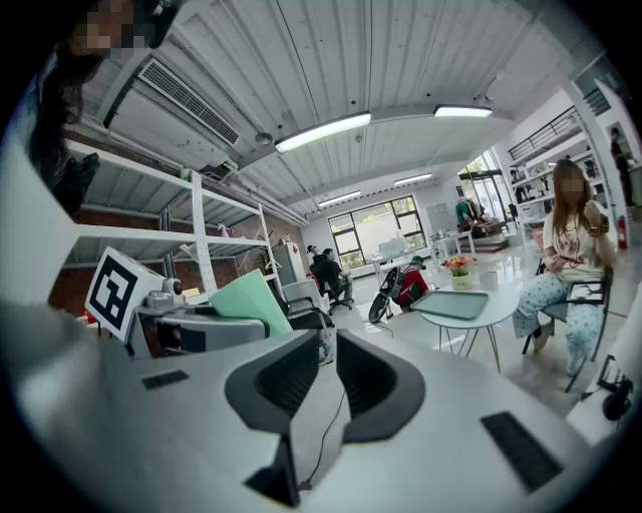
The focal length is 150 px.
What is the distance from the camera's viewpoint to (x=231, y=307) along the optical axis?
0.435ft

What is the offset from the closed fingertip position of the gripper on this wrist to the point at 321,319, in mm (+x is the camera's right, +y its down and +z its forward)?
(-24, 546, 1229)

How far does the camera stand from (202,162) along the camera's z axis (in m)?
1.364

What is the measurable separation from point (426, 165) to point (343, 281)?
362.2 centimetres

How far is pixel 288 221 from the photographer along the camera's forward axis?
14.758ft

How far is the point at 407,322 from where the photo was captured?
1.657 meters

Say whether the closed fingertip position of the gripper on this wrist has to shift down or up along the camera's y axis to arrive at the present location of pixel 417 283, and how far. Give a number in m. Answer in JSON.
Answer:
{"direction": "down", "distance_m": 0.335}

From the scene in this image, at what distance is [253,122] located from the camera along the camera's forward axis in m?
1.399

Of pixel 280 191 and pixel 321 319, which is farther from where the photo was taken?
pixel 280 191

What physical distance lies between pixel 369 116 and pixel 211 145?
1807mm

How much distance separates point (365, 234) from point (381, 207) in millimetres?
1100

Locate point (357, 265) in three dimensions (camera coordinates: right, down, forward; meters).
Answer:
(1.106, 0.359, 5.040)

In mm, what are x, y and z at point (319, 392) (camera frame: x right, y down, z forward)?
(-45, 1158, 1011)

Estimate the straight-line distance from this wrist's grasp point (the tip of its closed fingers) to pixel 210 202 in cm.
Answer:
167.0

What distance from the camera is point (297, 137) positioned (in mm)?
1486

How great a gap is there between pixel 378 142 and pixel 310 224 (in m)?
3.378

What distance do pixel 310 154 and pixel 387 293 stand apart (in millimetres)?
2555

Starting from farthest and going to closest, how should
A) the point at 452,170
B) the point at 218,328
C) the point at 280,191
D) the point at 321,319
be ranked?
the point at 452,170
the point at 280,191
the point at 321,319
the point at 218,328

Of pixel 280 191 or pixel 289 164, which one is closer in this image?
pixel 289 164

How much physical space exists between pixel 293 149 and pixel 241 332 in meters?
2.691

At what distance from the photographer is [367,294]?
3263mm

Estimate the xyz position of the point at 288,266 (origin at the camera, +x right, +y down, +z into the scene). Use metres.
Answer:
(-0.633, 0.202, 2.585)

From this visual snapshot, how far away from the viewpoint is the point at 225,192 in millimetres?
2072

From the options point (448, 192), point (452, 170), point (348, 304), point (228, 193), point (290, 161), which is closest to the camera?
point (228, 193)

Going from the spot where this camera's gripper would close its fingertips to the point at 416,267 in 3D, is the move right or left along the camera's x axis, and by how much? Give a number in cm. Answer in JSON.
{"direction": "right", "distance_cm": 131.3}

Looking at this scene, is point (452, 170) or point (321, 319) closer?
point (321, 319)

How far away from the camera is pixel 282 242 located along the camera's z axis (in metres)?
2.827
